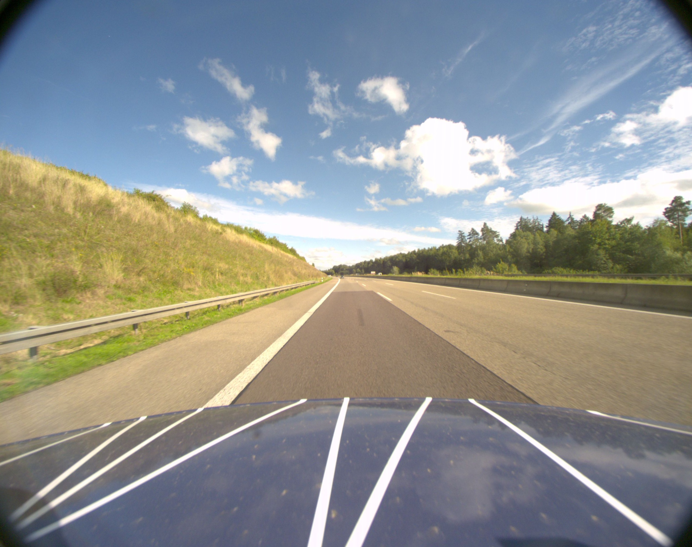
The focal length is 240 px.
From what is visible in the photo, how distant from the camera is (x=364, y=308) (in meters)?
11.4

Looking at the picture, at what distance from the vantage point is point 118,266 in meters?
9.64

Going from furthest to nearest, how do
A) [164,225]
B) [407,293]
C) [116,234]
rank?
[164,225] > [407,293] > [116,234]

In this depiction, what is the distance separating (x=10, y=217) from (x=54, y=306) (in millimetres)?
6041

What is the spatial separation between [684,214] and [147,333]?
105085 mm

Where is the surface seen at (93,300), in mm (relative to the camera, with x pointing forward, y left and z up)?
(8221, 8580, -821)

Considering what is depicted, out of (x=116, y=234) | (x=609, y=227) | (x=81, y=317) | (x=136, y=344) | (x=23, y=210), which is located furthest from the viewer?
(x=609, y=227)

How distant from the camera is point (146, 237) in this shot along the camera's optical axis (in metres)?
14.8

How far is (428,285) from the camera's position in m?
27.8

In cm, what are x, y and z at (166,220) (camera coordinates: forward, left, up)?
(2116, 1576, 484)

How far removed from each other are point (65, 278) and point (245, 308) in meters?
6.16

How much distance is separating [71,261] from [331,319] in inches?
358

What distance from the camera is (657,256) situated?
146 feet

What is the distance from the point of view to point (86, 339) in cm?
479

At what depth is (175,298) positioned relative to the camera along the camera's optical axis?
1148 cm

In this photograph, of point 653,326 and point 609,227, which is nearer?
point 653,326

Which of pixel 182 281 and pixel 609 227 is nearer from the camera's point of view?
pixel 182 281

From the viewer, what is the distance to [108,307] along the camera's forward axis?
8.38 meters

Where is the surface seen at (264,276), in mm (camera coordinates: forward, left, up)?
(26991, 9190, -82)

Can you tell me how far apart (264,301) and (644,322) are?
49.9ft

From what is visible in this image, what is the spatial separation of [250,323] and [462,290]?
1700 cm

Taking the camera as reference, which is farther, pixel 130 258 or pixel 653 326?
pixel 130 258

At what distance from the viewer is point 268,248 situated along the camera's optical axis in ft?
189
